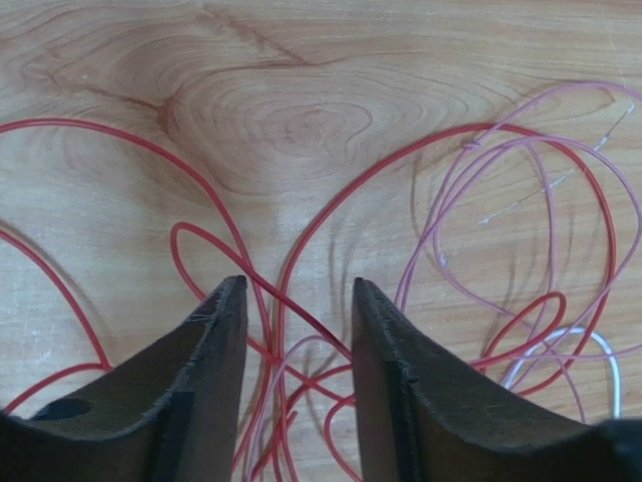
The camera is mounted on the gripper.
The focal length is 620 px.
Please verify whether the lens is less than 8.5 in from the point at x=188, y=347. Answer yes or no. Answer: Yes.
Between the point at x=130, y=386 and the point at x=128, y=328, what's closest to the camera? Answer: I'd say the point at x=130, y=386.
So how far away from us is the point at x=637, y=37 in this picture? No need to be exact. Answer: The point at x=637, y=37 sits about 8 in away.
From the camera, how far is the point at x=62, y=412? No need to be exact. Answer: It's 3 in away.
